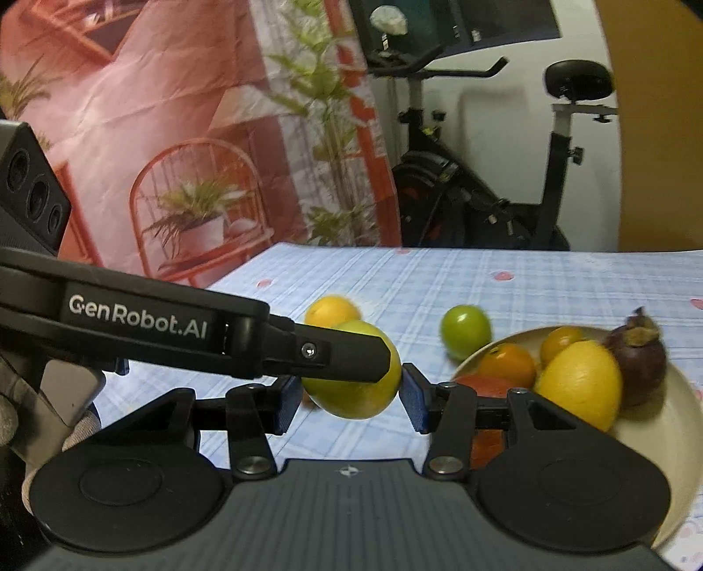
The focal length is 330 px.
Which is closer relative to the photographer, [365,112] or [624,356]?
[624,356]

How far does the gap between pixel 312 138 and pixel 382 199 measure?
1.164ft

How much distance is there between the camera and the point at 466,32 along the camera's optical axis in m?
1.050

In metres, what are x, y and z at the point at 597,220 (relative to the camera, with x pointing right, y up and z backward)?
(0.903, 0.256, -0.916)

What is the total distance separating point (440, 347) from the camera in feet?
0.936

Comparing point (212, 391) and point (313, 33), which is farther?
point (313, 33)

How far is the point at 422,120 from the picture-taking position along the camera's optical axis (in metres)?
1.090

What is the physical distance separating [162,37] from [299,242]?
2.689 feet

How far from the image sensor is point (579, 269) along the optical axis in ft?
1.113

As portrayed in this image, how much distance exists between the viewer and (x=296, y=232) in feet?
3.468

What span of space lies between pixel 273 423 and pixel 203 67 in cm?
101.1

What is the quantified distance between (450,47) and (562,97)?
835mm

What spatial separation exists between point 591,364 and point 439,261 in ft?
1.043

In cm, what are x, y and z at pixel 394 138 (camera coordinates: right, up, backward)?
(22.5, 73.7, -145.5)

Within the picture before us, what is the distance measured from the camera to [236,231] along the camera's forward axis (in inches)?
37.16

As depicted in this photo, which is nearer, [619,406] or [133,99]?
[619,406]

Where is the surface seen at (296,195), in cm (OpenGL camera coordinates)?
(-16.5, 30.9, -101.8)

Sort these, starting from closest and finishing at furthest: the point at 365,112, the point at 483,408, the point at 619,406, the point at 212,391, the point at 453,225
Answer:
the point at 483,408 → the point at 619,406 → the point at 212,391 → the point at 365,112 → the point at 453,225

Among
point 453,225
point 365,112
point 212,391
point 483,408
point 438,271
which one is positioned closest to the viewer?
point 483,408

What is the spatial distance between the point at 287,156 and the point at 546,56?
0.991 m

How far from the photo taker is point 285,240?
104.4 centimetres

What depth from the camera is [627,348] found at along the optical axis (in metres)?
0.149

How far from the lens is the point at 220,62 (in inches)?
29.19
